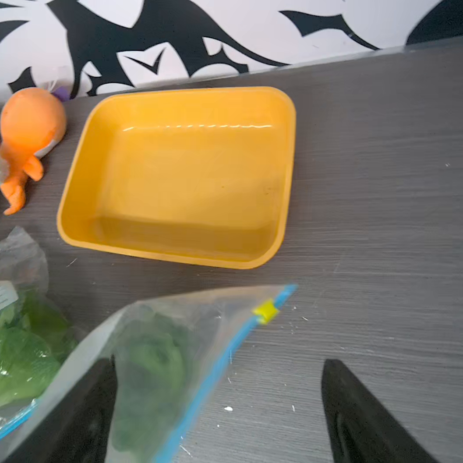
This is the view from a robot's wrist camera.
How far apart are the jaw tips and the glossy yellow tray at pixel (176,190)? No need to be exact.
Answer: Approximately 40 cm.
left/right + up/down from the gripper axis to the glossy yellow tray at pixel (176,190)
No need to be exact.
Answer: Left: 9 cm / down: 11 cm.
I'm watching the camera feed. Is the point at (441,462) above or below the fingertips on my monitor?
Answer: Below.
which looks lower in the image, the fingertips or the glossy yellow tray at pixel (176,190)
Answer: The fingertips.
